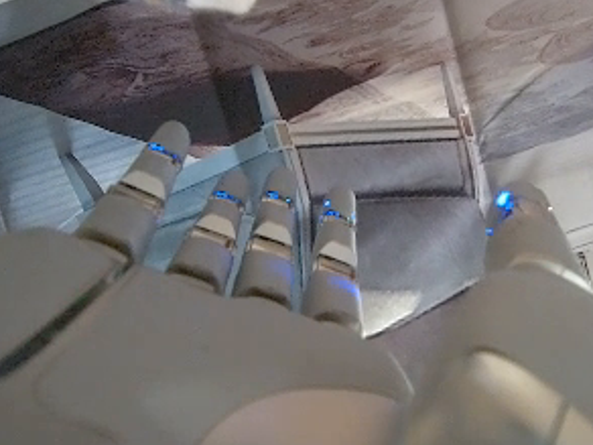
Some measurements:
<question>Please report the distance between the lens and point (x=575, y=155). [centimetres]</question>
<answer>Maybe 41.6 centimetres.</answer>
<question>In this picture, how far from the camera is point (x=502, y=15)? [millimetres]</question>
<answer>It's about 408 millimetres away.</answer>
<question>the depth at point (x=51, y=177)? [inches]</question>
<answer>Maybe 19.2 inches.</answer>
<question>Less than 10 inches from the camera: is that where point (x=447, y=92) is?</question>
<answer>no</answer>
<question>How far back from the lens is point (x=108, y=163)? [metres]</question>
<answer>About 0.480 metres from the camera.</answer>
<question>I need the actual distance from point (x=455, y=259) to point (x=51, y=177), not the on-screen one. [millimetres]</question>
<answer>About 426 millimetres, straight-line.</answer>
